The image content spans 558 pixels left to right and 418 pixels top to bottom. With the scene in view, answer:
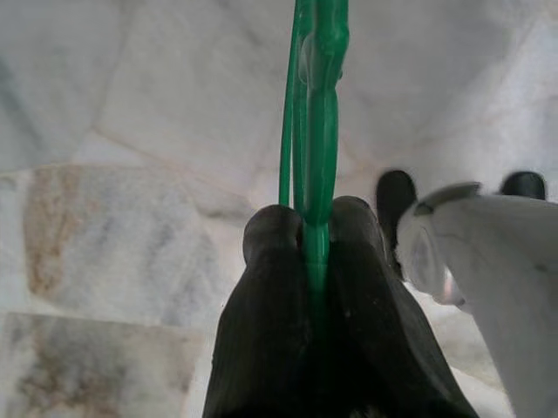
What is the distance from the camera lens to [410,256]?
37.2 centimetres

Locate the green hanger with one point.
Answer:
(316, 104)

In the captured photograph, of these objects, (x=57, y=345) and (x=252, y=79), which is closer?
(x=252, y=79)

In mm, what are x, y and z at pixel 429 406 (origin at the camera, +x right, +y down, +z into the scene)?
(26, 34, 62)

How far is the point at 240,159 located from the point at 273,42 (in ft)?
0.68

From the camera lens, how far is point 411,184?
0.59 metres

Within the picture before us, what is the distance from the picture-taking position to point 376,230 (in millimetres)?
82

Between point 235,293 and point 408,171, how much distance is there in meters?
0.58

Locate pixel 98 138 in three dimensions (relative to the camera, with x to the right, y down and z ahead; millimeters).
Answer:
(-344, -138, 656)

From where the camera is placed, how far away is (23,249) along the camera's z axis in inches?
28.08

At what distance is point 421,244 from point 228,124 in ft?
1.37

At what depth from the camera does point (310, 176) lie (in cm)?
7.1

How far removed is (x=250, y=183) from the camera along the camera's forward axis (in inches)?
25.12

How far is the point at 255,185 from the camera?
0.64 meters

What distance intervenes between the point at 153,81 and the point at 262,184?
0.884 ft

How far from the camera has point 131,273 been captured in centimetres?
69.4

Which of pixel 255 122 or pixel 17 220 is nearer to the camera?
pixel 255 122
